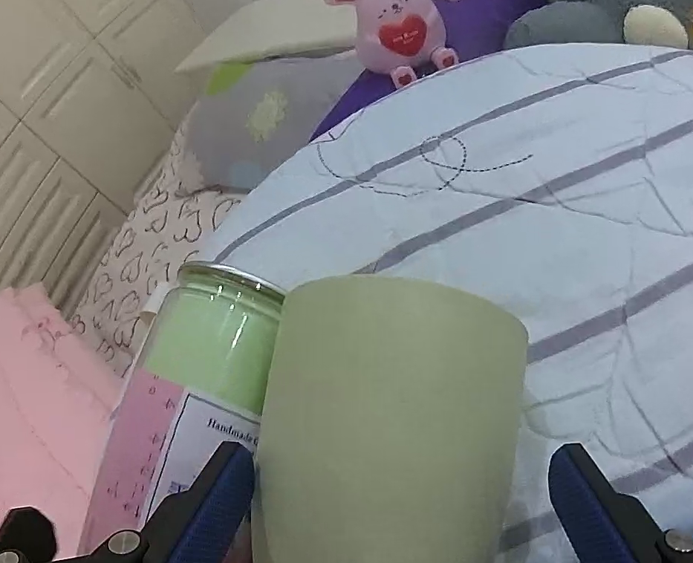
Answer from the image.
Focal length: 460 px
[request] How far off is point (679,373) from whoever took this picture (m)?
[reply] 0.129
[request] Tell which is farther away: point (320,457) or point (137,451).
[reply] point (137,451)
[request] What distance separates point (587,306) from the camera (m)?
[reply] 0.158
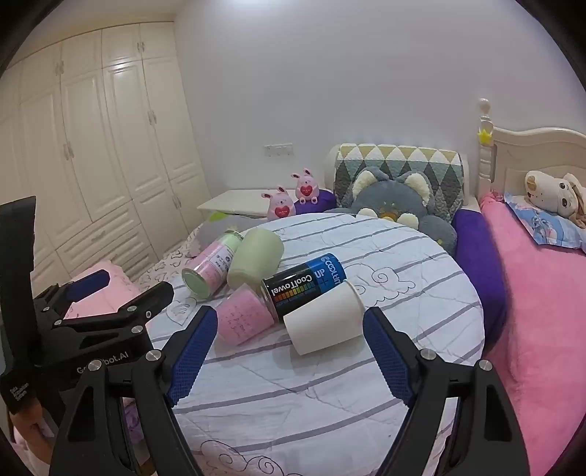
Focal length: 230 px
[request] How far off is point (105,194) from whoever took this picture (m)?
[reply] 1.303
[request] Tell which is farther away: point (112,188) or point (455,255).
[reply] point (112,188)
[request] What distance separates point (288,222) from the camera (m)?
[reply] 0.574
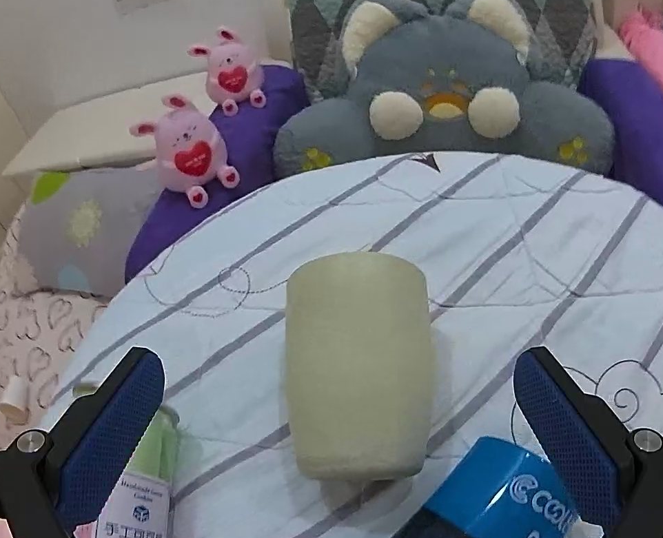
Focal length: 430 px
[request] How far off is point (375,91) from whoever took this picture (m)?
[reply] 0.731
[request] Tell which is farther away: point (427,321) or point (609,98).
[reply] point (609,98)
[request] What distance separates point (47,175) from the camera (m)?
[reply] 1.050
